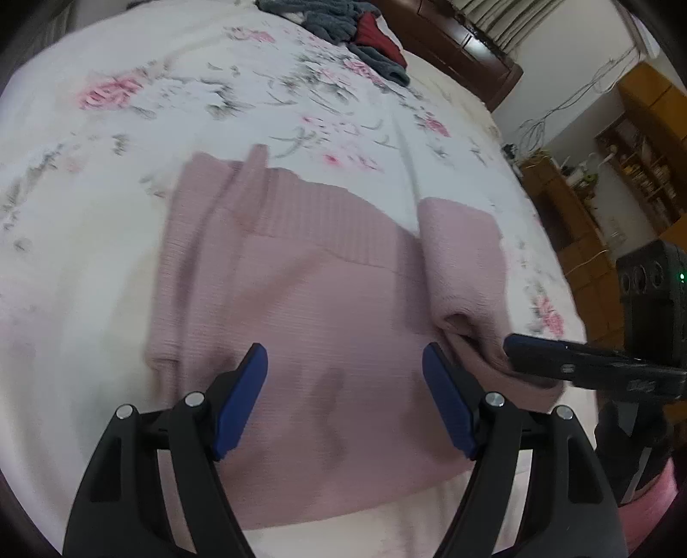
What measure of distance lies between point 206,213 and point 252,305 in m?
0.075

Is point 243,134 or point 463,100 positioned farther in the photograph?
point 463,100

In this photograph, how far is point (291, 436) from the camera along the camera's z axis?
13.5 centimetres

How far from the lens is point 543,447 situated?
0.177 feet

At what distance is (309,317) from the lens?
0.593 feet

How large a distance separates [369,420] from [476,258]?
0.181 meters

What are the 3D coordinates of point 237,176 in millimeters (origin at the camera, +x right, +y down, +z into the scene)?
(-87, -86, 187)

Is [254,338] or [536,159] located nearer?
[254,338]

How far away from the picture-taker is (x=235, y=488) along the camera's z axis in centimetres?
10.0

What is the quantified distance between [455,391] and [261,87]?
420mm

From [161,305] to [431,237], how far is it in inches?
9.08

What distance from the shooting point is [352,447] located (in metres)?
0.151

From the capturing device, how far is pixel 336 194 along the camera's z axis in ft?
0.788

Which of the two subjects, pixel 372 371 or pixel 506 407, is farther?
pixel 372 371

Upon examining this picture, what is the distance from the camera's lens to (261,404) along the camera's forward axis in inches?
5.34

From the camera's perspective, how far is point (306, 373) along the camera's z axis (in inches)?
6.36

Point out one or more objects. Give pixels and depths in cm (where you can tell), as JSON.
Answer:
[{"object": "dark wooden headboard", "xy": [463, 51]}, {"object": "floral bedspread", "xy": [171, 107], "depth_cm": 19.6}, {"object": "dusty-pink knitted sweater", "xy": [322, 300], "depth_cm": 19.3}, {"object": "pink sleeve", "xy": [652, 502]}]

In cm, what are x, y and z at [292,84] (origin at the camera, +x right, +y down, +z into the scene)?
(-8.7, -32.7, 33.7)
